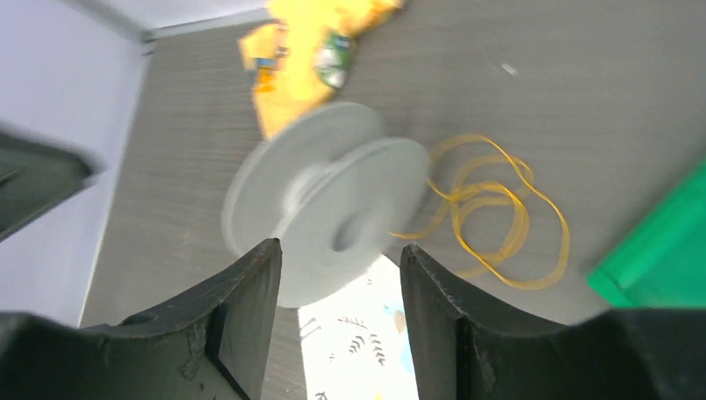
Prompt: What's the distance between point x=173, y=150 and point x=645, y=292 in cm?
Response: 70.0 centimeters

Prompt: What's the distance between point x=55, y=213 and point x=502, y=71 in cm?
Response: 84.1 centimeters

Prompt: What's the distance between point x=159, y=203 and point x=219, y=70 in cm?
Response: 25.9 centimeters

Prompt: Point x=159, y=203 is less than 36 centimeters from camera, true? Reply YES or NO.
Response: NO

